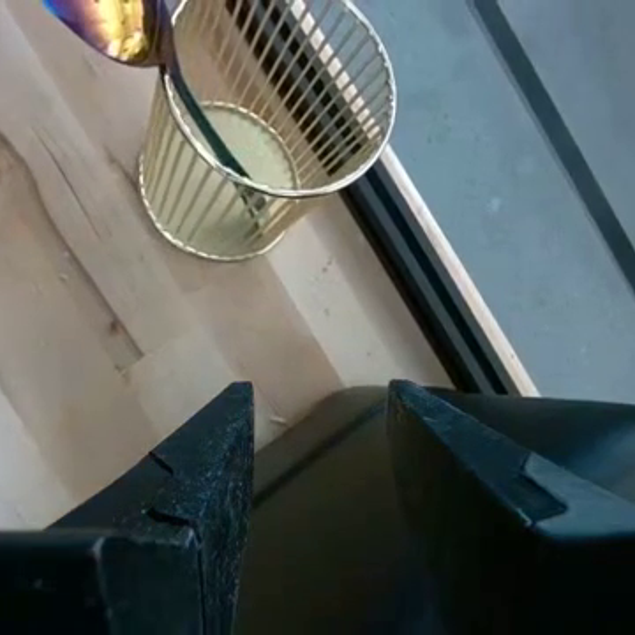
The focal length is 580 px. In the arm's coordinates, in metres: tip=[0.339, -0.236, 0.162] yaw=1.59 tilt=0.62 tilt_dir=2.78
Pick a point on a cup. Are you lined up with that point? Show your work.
Cup: pixel (254, 131)
Spot straight below the gripper: (212, 426)
Error right in the picture ≈ 0.015 m
Error up in the picture ≈ 0.144 m
Picture right, in the arm's axes = (cos(yaw), sin(yaw)) = (cos(1.59), sin(1.59)) = (-0.019, 1.000)
Picture up, in the arm's axes = (-sin(yaw), cos(yaw)) = (-1.000, -0.019)
Move = error right × picture right + error up × picture up = 0.015 × (-0.019, 1.000) + 0.144 × (-1.000, -0.019) = (-0.144, 0.012) m
Goal = tip + move = (0.339, -0.236) + (-0.144, 0.012) = (0.195, -0.224) m
Distance to move = √((-0.144)² + 0.012²) = 0.144 m
Lined up (within 0.02 m)? 0.144 ≥ 0.02, so no
